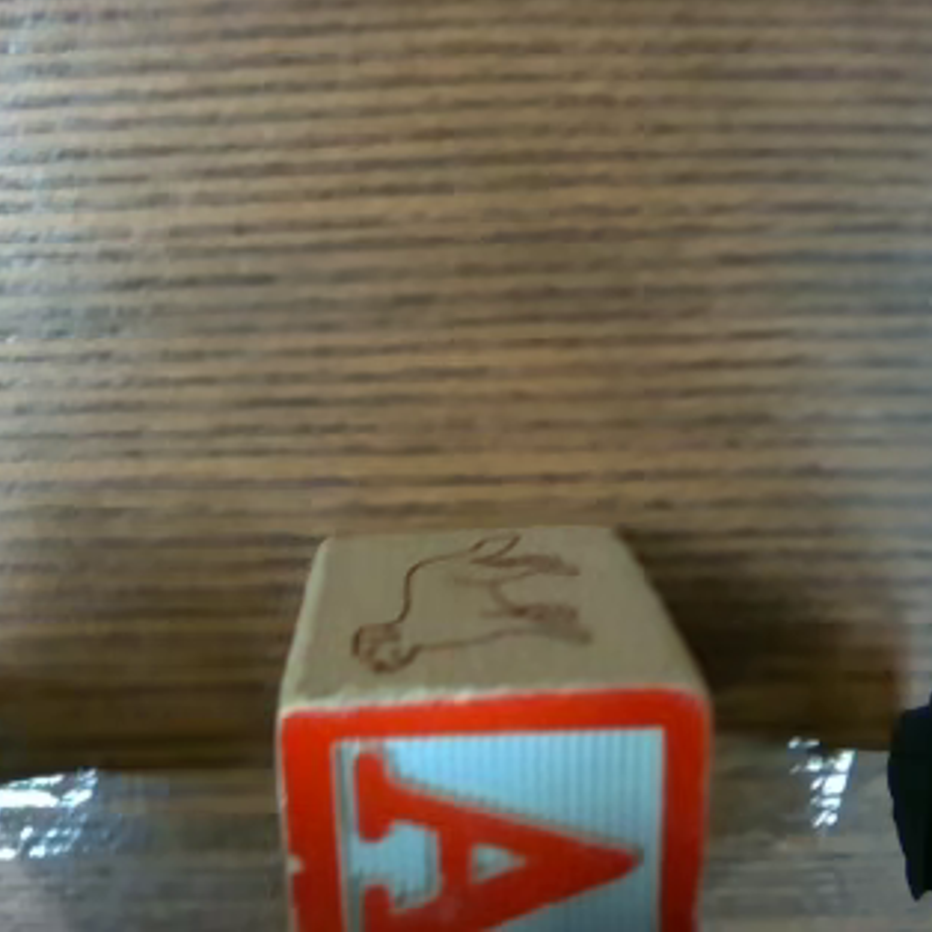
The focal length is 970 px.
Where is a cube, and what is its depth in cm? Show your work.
Pixel: (497, 704)
Edge pixels: (280, 730), (710, 730)
Apparent span = 710 − 280 = 430 px
True span ≈ 3.0 cm
Depth = focal length × true span / apparent span = 970 × 3.0 / 430 = 6.8 cm
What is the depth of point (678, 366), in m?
0.092
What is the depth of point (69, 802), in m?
0.101
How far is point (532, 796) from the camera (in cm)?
6.7
